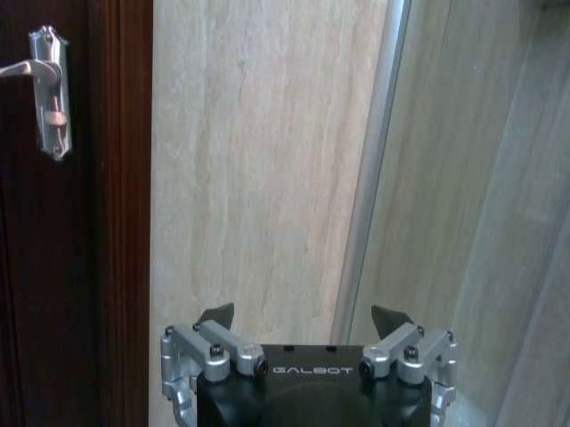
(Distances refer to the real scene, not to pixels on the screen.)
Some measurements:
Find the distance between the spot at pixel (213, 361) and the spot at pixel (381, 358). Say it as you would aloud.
seventy-six millimetres

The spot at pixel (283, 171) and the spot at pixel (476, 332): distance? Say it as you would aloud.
four hundred fifty-two millimetres

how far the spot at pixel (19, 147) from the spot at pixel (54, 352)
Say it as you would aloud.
two hundred ninety millimetres

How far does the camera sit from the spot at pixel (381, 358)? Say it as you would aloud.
one hundred thirty-one millimetres

